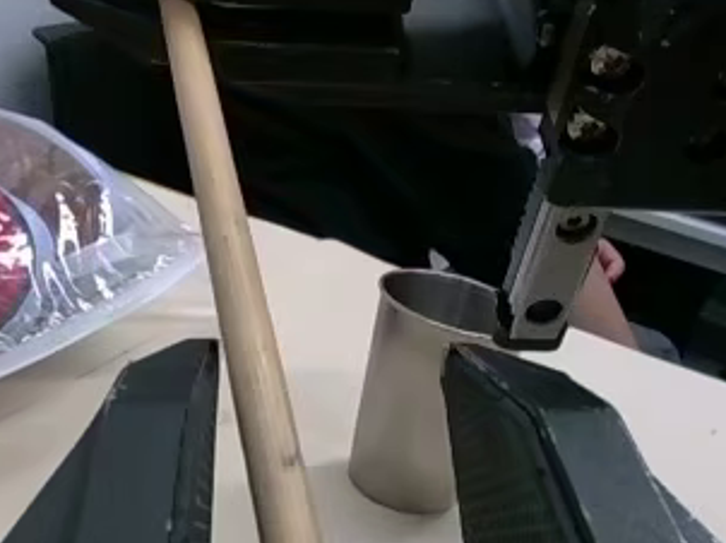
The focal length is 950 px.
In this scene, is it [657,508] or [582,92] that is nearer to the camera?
[657,508]

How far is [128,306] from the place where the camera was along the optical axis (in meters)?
0.385

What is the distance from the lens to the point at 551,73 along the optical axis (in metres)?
0.131

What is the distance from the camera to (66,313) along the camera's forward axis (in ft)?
1.158

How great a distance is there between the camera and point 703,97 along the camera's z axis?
0.402 ft

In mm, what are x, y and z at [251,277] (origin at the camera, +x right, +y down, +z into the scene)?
(-11, 1, 95)

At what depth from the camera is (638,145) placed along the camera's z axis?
0.127 metres

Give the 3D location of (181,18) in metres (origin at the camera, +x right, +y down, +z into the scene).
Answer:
(-0.025, -0.035, 0.129)

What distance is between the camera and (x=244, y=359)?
8.9 cm

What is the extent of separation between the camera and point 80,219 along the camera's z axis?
400 mm

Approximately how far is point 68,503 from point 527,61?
0.294 feet

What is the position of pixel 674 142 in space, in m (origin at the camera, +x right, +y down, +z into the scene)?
(0.039, -0.016, 0.127)

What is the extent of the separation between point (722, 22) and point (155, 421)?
8.1 centimetres

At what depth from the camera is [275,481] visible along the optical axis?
0.283ft

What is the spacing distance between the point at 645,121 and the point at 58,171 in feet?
1.096

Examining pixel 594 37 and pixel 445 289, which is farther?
pixel 445 289

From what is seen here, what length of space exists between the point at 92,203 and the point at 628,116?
32.4cm

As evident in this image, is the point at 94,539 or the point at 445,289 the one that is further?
the point at 445,289

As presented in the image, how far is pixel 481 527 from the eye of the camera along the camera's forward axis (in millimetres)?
87

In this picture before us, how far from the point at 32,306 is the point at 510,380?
0.291 metres

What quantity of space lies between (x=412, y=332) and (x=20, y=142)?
0.195m

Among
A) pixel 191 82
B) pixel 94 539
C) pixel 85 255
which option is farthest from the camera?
pixel 85 255

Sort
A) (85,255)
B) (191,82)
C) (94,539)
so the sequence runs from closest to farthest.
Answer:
1. (94,539)
2. (191,82)
3. (85,255)
